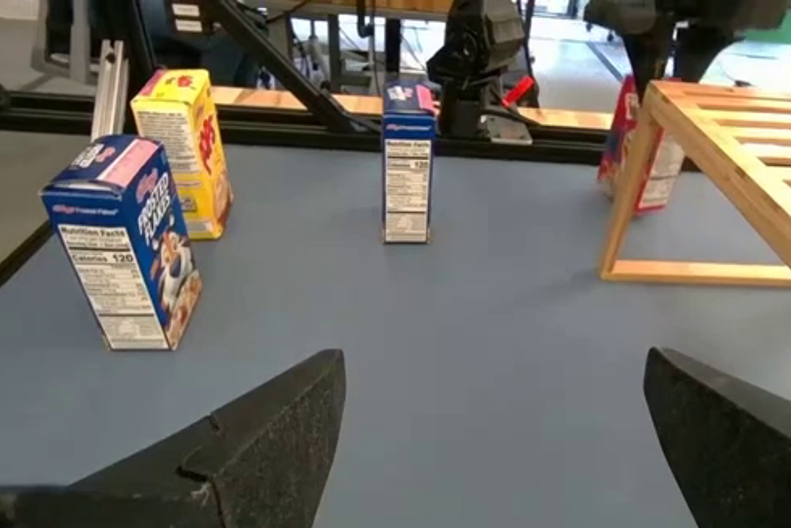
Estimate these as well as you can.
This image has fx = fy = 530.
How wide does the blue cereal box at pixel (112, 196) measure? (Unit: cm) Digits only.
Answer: 7
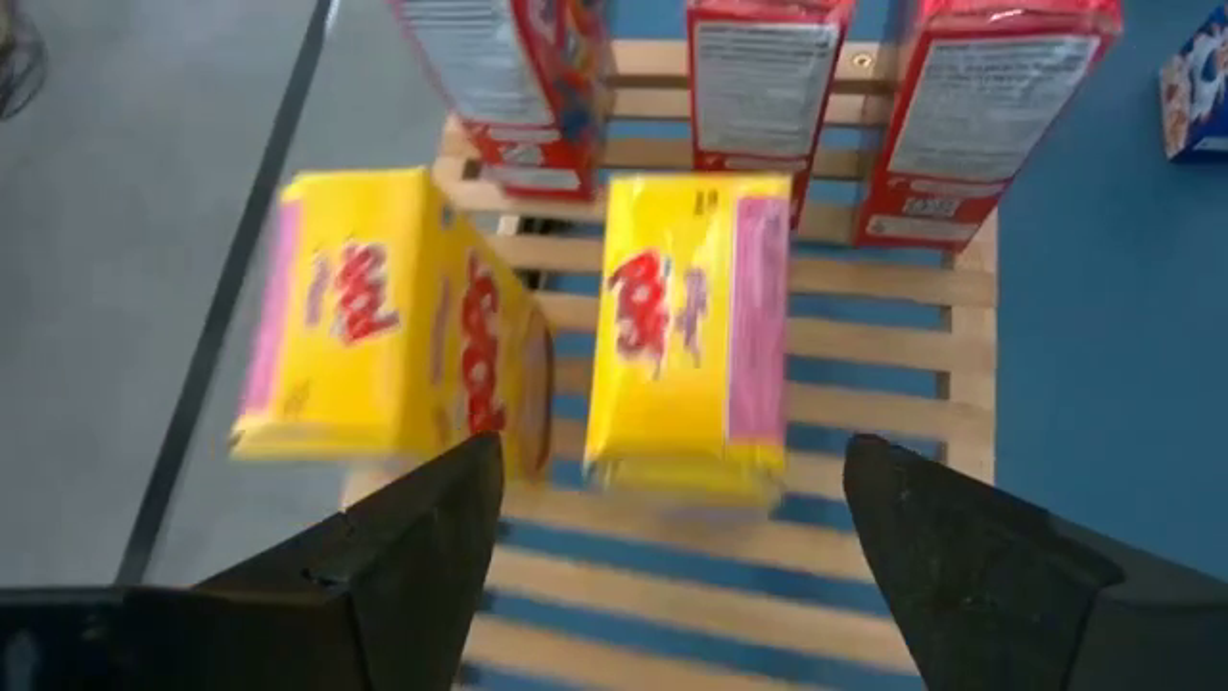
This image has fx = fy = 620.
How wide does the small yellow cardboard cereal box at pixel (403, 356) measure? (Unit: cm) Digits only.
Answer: 7
